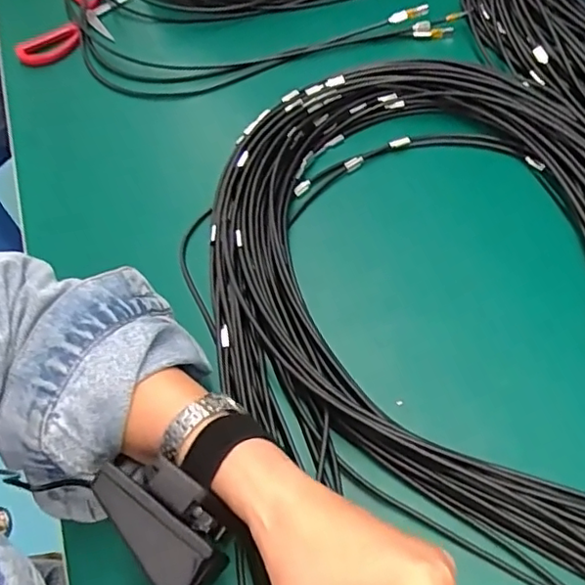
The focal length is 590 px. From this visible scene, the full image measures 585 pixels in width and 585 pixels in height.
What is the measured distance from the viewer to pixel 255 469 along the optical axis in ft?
0.898

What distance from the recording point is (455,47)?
578 mm

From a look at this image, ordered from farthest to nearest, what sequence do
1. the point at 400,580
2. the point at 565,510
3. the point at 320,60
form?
the point at 320,60
the point at 565,510
the point at 400,580

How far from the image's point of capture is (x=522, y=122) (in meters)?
0.468

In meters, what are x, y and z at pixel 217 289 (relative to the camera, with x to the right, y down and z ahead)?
(-0.053, -0.003, 0.419)

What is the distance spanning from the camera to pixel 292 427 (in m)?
0.394

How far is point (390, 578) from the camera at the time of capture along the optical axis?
23.1 cm

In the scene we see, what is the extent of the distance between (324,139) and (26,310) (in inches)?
11.15

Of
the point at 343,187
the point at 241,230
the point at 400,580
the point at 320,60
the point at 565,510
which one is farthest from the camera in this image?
the point at 320,60

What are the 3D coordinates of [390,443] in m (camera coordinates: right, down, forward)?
(0.058, 0.088, 0.341)

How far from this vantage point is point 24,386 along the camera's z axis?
1.034ft

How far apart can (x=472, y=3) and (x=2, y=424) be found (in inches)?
21.63

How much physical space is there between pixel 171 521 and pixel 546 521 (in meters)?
0.199

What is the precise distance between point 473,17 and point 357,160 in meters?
0.220

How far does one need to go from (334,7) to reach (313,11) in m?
0.023

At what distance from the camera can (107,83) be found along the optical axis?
0.589 m

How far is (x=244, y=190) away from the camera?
452 mm

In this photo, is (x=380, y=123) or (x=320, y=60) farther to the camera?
(x=320, y=60)

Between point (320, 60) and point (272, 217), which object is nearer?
point (272, 217)

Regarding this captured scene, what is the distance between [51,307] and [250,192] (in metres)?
0.177

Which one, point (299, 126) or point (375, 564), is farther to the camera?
point (299, 126)

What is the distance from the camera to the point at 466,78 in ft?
1.605

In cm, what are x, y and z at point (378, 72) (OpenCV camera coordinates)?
(7.6, -19.4, 51.4)
